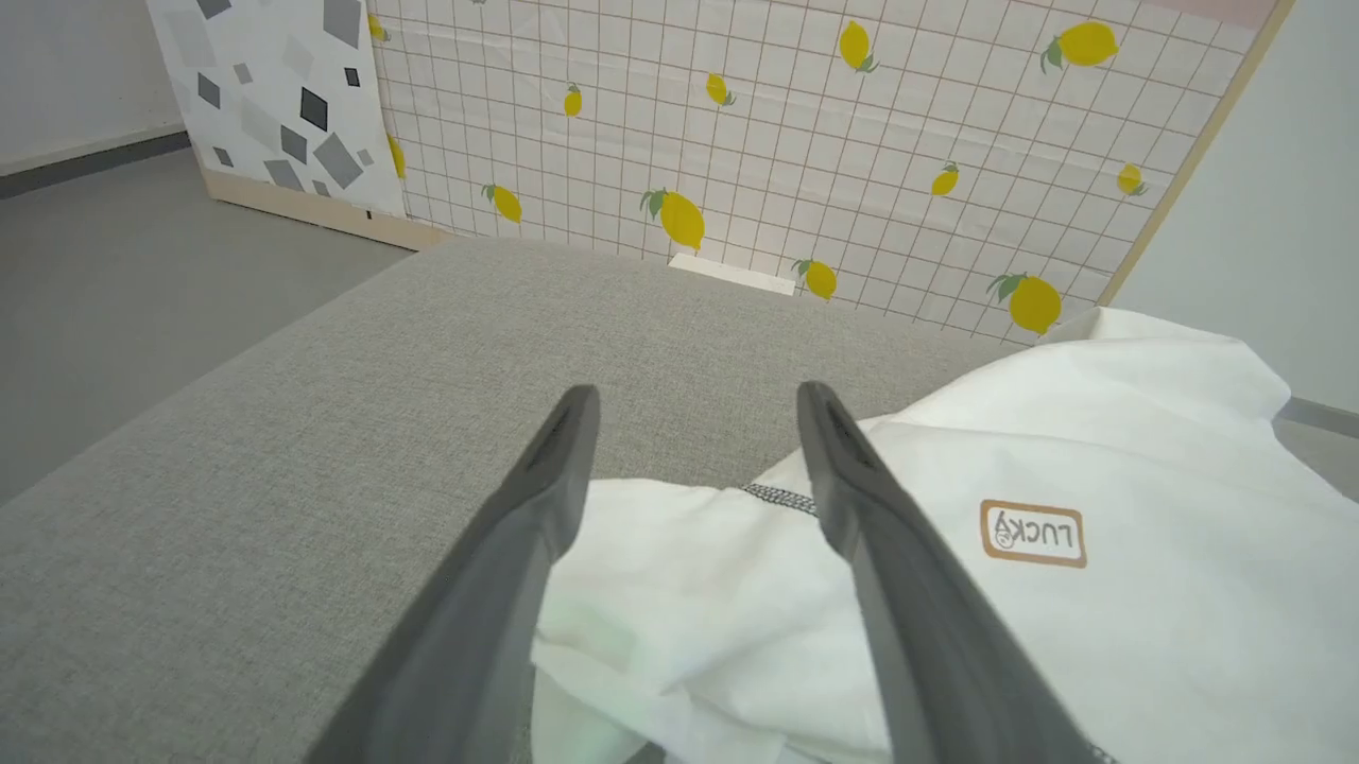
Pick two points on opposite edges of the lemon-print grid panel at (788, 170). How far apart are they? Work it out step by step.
Physical size ≈ 126.1 cm
Edge pixels: (402, 170), (1176, 170)
Size in pixels = 1176 - 402 = 774 px
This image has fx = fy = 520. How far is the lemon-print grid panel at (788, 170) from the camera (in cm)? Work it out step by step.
Distance from the camera = focal length × physical size / size in pixels = 520 × 126.1 / 774 = 84.7 cm
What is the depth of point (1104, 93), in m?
0.656
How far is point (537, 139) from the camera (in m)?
0.899
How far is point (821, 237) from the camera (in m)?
0.862
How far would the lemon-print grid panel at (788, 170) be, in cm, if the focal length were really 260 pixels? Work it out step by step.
Distance from the camera = focal length × physical size / size in pixels = 260 × 126.1 / 774 = 42.4 cm
